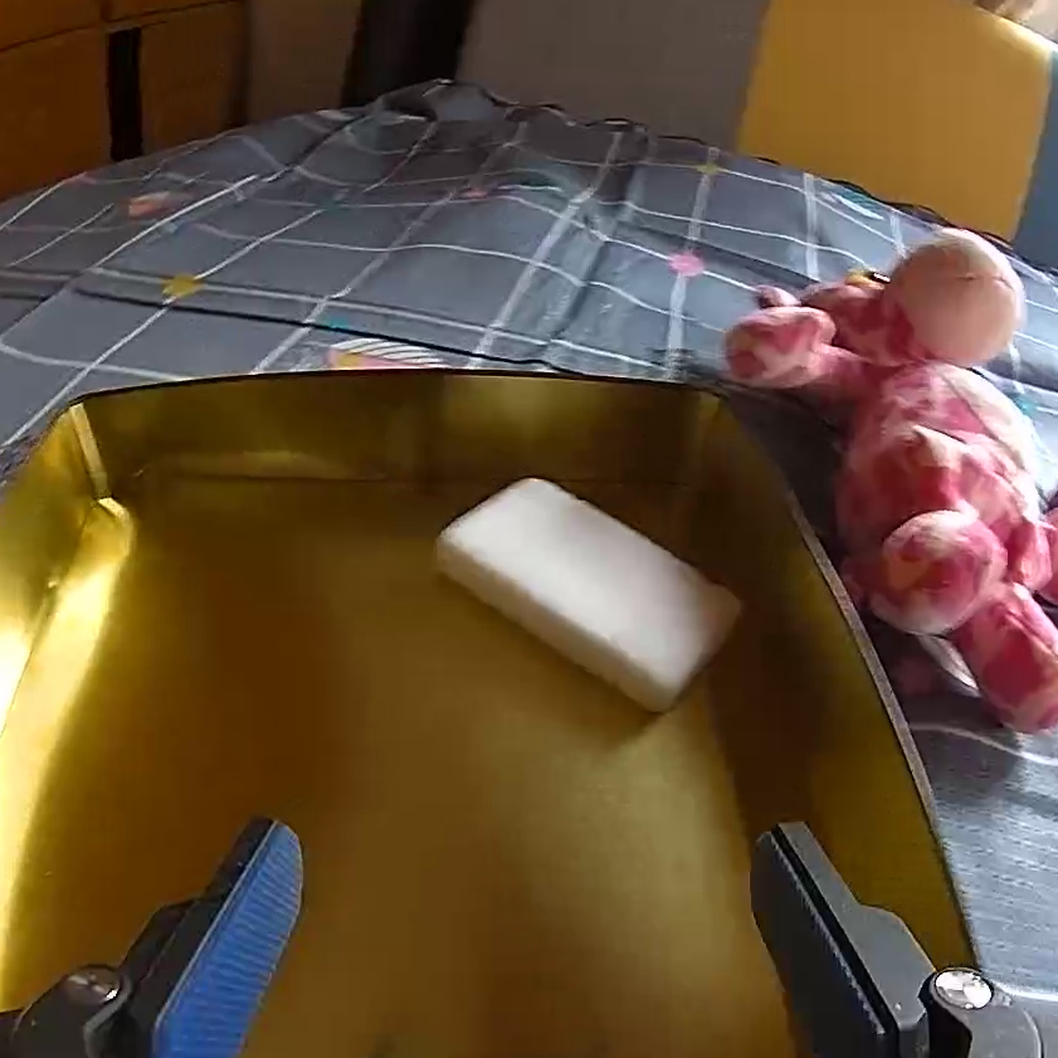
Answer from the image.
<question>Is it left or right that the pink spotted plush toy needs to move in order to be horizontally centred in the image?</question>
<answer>Left</answer>
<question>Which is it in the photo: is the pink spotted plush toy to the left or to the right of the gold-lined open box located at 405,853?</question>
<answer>Right</answer>
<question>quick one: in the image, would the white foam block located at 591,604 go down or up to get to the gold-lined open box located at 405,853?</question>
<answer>Down</answer>
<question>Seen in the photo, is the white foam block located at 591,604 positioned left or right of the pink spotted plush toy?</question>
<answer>Left</answer>
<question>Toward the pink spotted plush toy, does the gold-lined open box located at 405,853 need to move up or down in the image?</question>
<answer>Up</answer>
